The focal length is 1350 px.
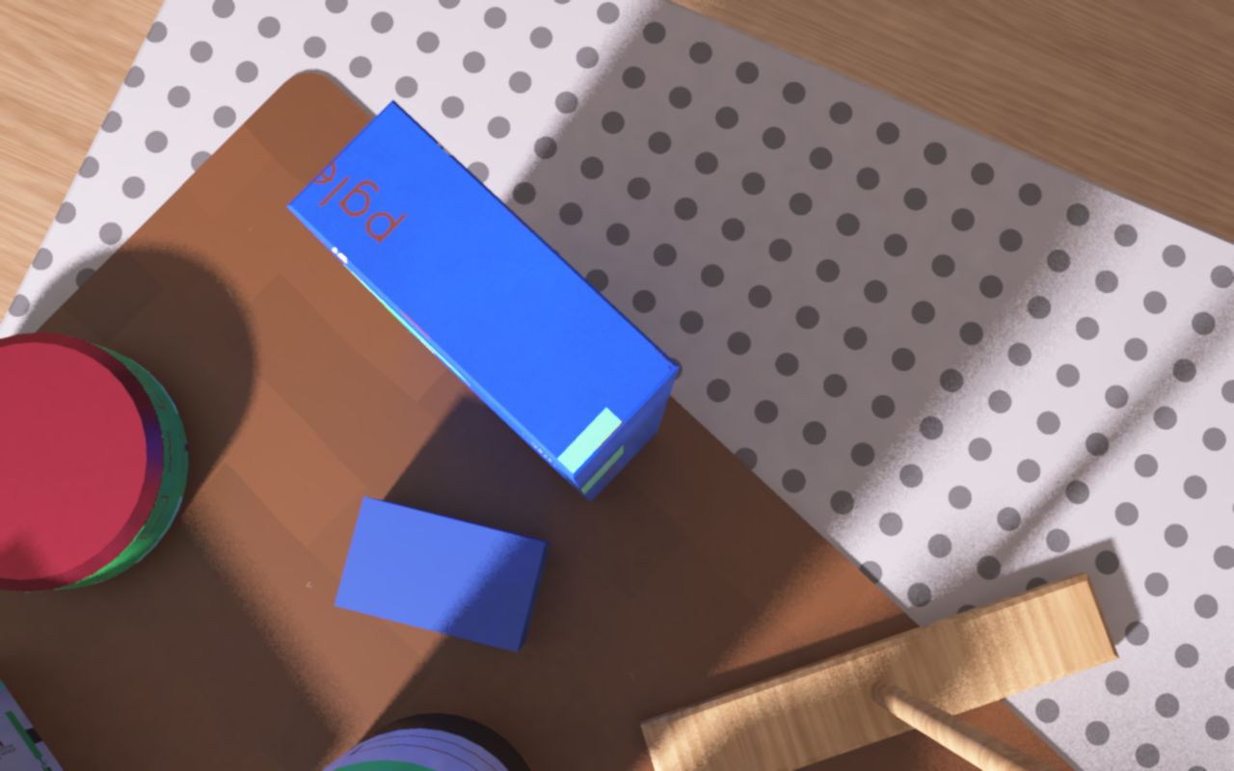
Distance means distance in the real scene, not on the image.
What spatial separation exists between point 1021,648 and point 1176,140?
3.485 ft

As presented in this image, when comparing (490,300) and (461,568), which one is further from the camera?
(461,568)

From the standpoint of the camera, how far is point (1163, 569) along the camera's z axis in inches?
18.53

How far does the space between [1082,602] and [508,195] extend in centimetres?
24.3

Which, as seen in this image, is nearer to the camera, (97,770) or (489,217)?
(489,217)

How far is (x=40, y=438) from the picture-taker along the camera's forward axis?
1.442 feet

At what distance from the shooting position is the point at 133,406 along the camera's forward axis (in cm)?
44.1

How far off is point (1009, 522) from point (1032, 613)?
0.034 meters

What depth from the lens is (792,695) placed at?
45.3 centimetres

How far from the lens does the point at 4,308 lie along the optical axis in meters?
1.348

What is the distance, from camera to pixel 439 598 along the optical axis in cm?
43.4

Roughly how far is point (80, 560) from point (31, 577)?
0.016 meters

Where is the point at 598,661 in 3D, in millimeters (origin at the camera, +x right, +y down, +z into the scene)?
(-6, 95, 466)

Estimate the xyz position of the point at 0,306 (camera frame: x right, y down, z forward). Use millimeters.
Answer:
(-614, -78, 1348)

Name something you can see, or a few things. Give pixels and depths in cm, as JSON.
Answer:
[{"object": "box", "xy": [491, 299], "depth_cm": 29.9}]

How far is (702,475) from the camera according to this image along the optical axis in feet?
1.552

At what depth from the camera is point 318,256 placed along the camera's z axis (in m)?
0.482

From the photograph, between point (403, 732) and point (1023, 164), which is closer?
point (403, 732)
